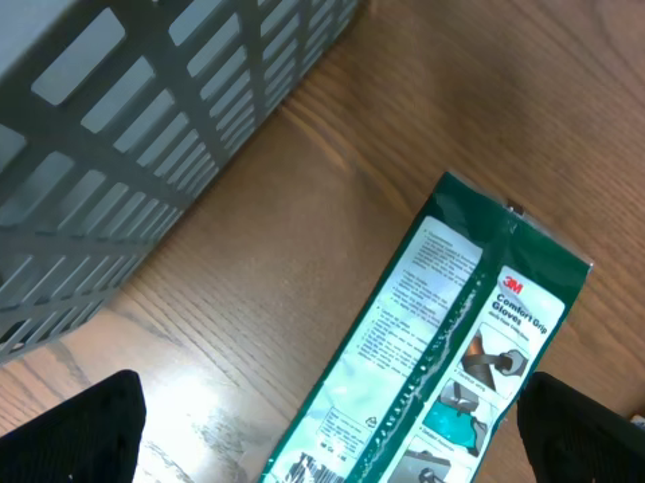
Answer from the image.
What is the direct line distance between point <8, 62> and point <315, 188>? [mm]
260 millimetres
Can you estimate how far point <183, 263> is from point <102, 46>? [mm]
240 millimetres
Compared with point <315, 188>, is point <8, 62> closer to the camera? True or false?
true
